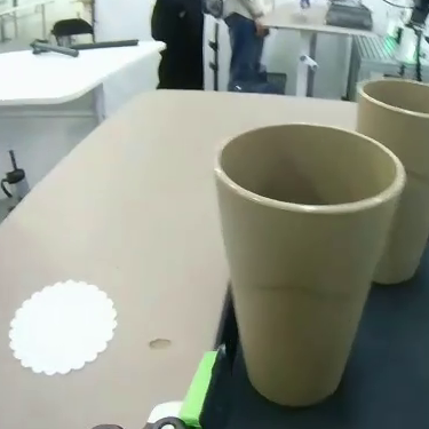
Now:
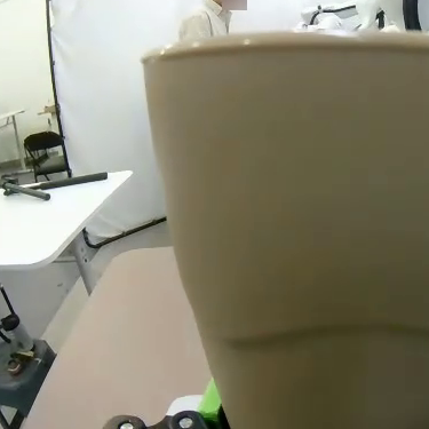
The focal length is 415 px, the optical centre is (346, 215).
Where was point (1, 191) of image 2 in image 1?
[30, 51]
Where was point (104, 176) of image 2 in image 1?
[135, 43]
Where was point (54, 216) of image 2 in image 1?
[81, 68]
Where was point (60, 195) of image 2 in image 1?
[88, 54]
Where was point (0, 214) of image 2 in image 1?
[28, 65]
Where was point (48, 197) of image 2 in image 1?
[77, 54]
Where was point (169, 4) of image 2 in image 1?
out of view
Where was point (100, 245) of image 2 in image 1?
hidden
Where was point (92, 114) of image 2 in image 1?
[127, 3]
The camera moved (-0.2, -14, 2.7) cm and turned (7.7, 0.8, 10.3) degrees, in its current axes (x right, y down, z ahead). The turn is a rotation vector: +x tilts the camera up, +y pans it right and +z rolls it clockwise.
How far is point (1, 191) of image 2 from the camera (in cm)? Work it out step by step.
In image 1: (30, 51)
Lens distortion: too large to triangulate
Depth ≈ 111.3 cm
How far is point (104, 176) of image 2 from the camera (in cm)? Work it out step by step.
In image 1: (135, 43)
Lens distortion: too large to triangulate
Depth ≈ 114.5 cm
